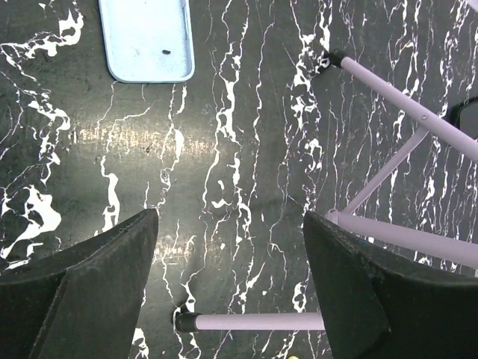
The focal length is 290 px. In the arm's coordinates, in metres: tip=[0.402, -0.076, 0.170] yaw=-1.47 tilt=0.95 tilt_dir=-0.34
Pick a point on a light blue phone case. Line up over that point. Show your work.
Light blue phone case: pixel (146, 41)
Where the gripper would land: (149, 193)
Error right in the picture ≈ -0.005 m
Error up in the picture ≈ 0.135 m
Picture right, in the arm's axes = (cos(yaw), sin(yaw)) = (cos(-1.47), sin(-1.47)) = (0.101, -0.995)
Picture up, in the arm's axes = (-sin(yaw), cos(yaw)) = (0.995, 0.101)
Move = error right × picture right + error up × picture up = -0.005 × (0.101, -0.995) + 0.135 × (0.995, 0.101) = (0.134, 0.019) m
Goal = tip + move = (0.402, -0.076) + (0.134, 0.019) = (0.536, -0.057) m
Distance to move = √(0.134² + 0.019²) = 0.135 m
Lined up before moving (within 0.02 m)? 0.135 ≥ 0.02, so no
